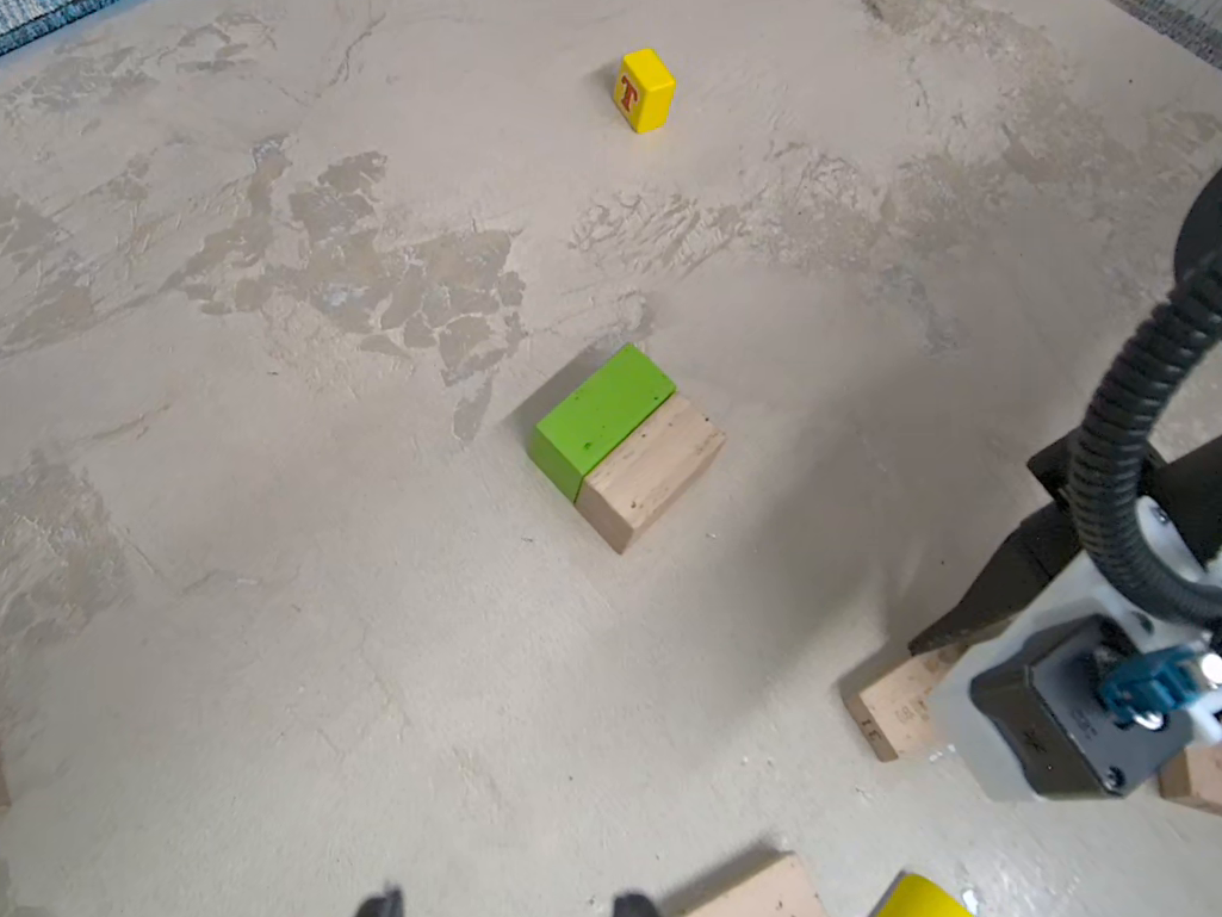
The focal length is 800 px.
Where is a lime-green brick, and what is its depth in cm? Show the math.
Pixel: (630, 385)
Opposite edges: (546, 472), (649, 360)
Apparent span = sqrt((649 - 546)^2 + (472 - 360)^2) = 152 px
Physical span: about 6.6 cm
Distance from the camera = focal length * physical span / apparent span = 800 * 6.6 / 152 = 34.7 cm
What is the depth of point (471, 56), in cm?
48.4
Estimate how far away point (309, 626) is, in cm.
32.5
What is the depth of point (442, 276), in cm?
40.8
